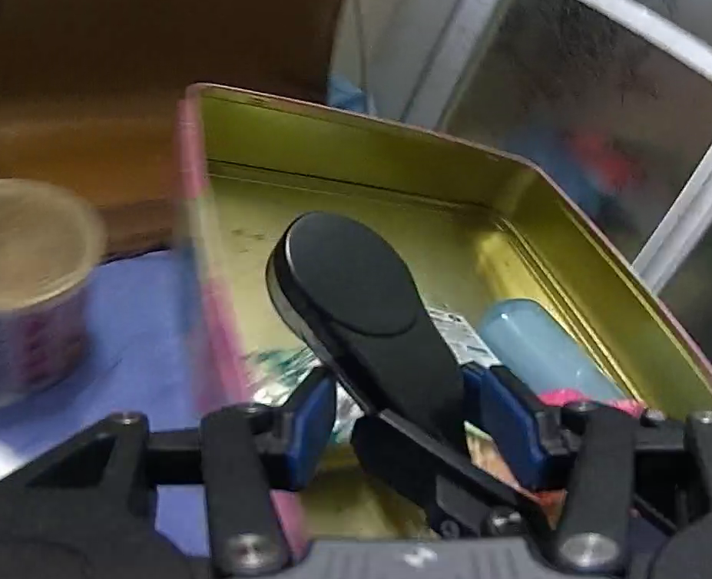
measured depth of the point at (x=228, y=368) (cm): 18.7
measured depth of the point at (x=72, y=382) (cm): 22.4
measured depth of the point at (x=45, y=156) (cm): 34.0
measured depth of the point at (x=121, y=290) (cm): 27.8
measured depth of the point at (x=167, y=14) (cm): 37.6
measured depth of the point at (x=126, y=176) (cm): 35.2
